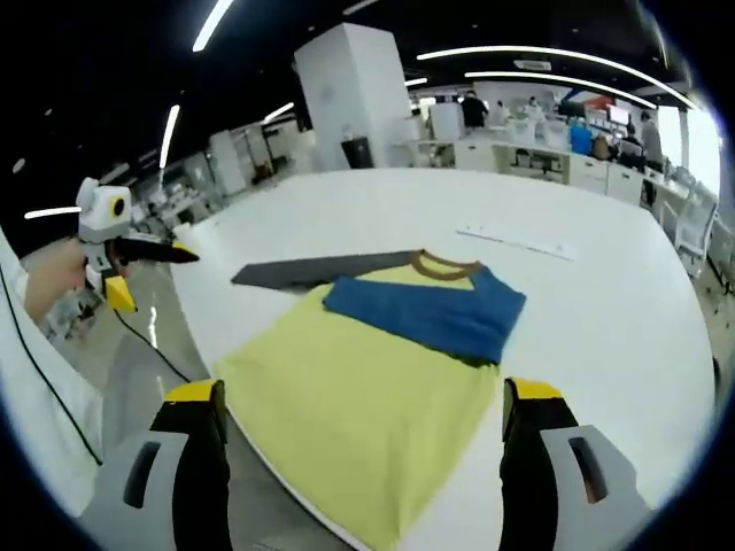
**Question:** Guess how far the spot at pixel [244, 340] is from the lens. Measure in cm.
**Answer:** 38.8

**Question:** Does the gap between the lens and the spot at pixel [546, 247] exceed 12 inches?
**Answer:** Yes.

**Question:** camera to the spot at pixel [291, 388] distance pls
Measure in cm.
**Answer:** 29.3

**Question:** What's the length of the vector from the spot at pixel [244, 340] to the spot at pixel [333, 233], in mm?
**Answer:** 391

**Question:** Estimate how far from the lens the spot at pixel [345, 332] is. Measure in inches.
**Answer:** 14.2

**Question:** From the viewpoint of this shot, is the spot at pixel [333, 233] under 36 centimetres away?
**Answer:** No.

